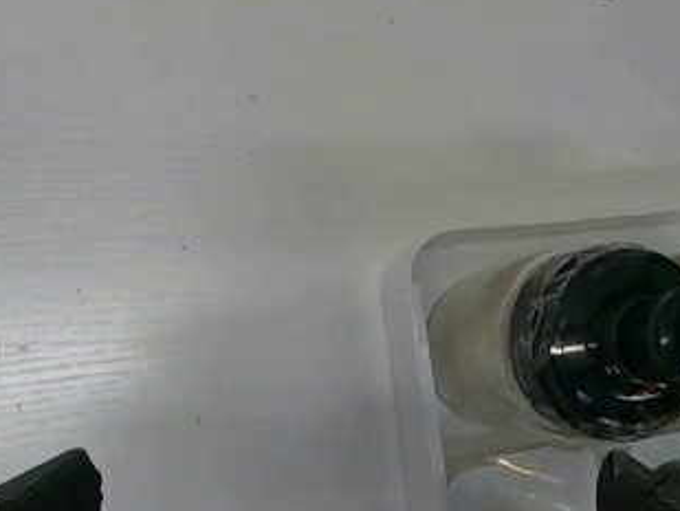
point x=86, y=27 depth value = 13.4 inches.
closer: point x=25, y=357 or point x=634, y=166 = Point x=25, y=357.
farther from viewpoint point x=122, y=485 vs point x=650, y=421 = Point x=122, y=485.
